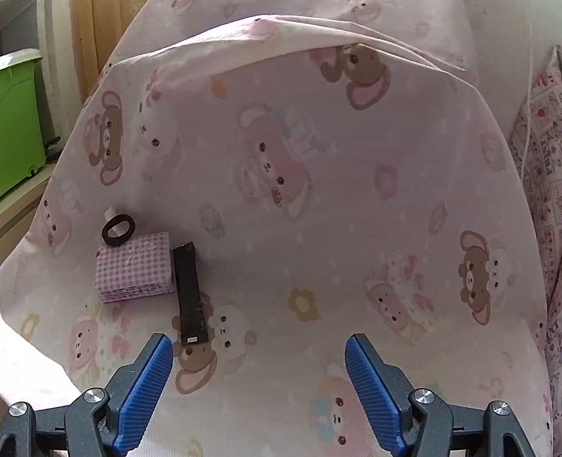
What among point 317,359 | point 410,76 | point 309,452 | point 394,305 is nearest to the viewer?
point 309,452

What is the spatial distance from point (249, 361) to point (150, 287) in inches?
4.18

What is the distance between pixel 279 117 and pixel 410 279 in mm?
179

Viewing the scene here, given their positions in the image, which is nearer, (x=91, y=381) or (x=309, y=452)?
(x=309, y=452)

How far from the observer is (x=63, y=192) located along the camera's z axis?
0.798 ft

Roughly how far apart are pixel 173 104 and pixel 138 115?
30mm

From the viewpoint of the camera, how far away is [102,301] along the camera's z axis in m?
0.221

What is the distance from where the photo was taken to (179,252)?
0.841ft

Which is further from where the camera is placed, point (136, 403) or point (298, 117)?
point (298, 117)

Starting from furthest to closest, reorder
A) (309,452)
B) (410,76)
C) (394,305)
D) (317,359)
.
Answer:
(394,305) > (317,359) > (410,76) > (309,452)

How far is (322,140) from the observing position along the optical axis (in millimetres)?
194

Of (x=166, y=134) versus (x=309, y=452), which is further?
(x=166, y=134)

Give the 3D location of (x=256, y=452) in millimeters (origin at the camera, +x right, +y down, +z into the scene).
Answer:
(-12, 133, 134)

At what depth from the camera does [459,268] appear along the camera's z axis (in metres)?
0.235

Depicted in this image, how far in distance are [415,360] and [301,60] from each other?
0.231 meters

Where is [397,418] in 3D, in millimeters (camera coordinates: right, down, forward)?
(33, 50, 61)

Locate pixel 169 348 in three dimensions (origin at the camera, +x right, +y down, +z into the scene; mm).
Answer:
(-43, 46, 100)

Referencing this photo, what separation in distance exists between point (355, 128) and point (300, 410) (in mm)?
191

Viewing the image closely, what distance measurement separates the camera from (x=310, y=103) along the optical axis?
18.3 cm

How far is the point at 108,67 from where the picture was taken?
0.301 meters

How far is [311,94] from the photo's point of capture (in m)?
0.179

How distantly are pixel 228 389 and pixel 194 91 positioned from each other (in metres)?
0.219

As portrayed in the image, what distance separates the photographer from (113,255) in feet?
0.748
